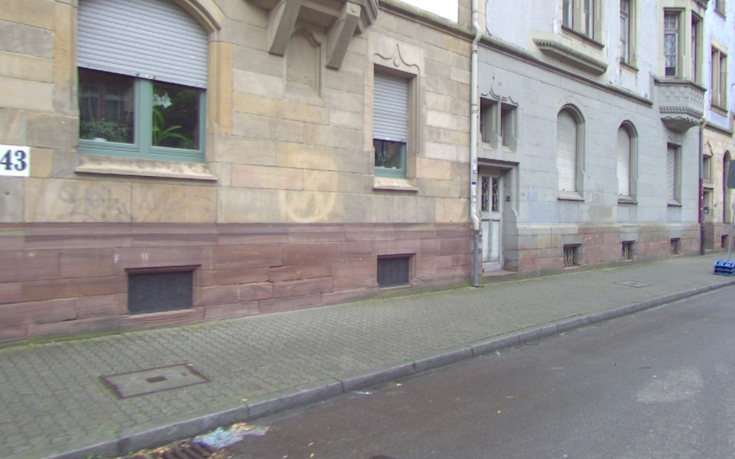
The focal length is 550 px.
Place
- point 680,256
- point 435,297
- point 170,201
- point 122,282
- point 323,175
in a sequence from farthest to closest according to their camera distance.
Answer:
point 680,256, point 435,297, point 323,175, point 170,201, point 122,282

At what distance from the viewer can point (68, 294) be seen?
5.58 meters

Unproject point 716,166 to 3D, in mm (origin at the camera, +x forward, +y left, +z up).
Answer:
(21245, -13067, 2294)

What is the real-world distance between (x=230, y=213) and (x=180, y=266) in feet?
3.07

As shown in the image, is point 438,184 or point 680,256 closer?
point 438,184

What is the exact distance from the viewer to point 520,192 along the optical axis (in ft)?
38.7

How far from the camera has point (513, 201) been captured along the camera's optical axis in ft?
38.7

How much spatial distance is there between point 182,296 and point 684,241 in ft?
57.7

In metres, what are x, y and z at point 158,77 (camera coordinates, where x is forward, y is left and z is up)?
(6.44, 2.54, 1.77)

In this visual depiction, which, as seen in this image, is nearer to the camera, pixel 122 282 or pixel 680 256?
pixel 122 282

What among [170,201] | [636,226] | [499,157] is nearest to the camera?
[170,201]

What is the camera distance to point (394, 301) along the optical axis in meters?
8.51

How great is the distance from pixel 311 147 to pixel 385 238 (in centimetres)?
197

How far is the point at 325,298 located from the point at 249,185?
2.00 meters

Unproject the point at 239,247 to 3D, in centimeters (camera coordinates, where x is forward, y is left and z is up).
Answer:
(702, 167, -23)

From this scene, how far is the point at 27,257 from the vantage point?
5.32 meters

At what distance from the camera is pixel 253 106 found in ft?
23.4

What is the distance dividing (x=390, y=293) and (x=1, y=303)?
552cm

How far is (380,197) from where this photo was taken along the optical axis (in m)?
8.82

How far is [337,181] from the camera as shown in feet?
26.9

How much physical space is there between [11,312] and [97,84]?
470cm

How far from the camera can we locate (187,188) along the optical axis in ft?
21.4

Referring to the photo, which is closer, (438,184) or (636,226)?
(438,184)
